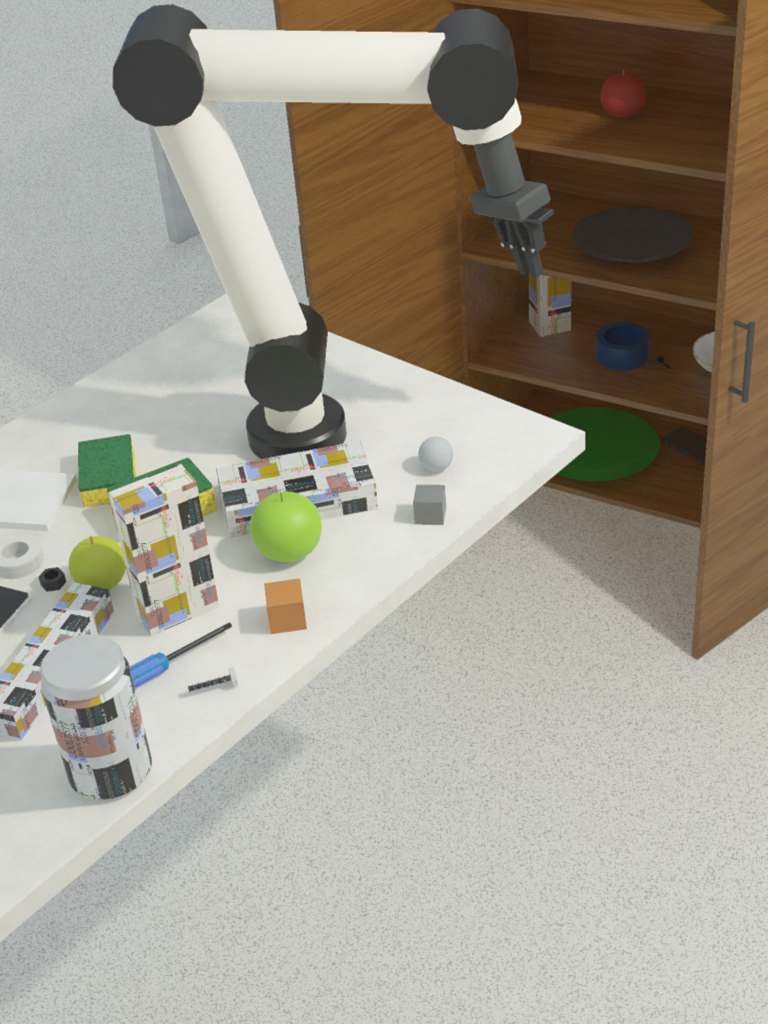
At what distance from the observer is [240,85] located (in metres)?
1.584

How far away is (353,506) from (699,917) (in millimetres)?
915

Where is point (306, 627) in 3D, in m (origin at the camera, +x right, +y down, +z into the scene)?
(-0.083, 0.124, 1.615)

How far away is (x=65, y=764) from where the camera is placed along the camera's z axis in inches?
56.29

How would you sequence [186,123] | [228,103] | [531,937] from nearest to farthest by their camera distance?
[186,123] → [531,937] → [228,103]

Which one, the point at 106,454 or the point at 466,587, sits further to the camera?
the point at 466,587

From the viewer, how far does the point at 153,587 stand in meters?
1.592

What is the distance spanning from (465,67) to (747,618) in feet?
4.719

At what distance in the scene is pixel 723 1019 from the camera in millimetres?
2089

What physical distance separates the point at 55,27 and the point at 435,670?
12.166 feet

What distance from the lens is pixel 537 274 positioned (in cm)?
173.7

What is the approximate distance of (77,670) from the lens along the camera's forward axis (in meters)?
1.371

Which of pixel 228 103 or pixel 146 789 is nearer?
pixel 146 789

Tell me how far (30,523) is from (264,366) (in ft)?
1.102

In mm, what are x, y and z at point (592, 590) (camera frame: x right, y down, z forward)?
(392, 148, 2819)

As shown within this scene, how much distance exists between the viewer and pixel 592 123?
2.678 metres

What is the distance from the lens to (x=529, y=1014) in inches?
83.35

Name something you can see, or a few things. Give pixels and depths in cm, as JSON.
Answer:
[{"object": "nut", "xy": [52, 579], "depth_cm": 169.4}, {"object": "box", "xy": [303, 474], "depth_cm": 177.3}]
